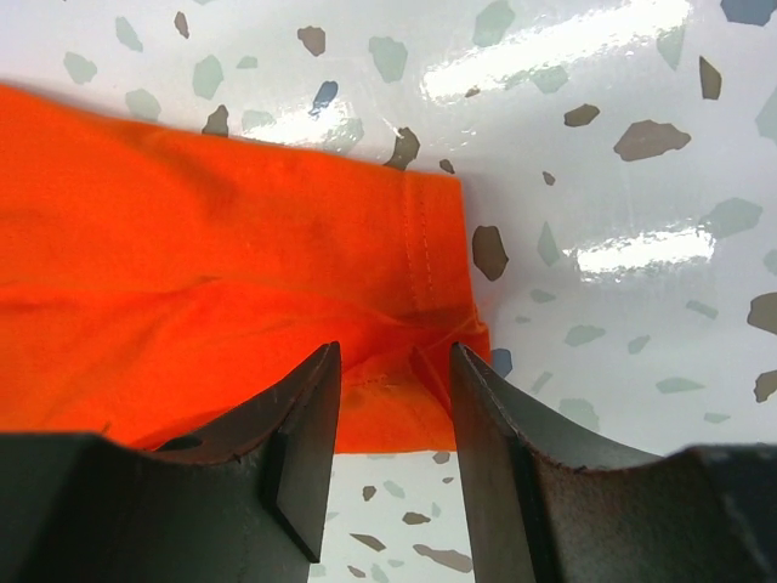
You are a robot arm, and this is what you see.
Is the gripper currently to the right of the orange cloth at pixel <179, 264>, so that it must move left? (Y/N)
Y
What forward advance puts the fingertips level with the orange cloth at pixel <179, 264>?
52 millimeters
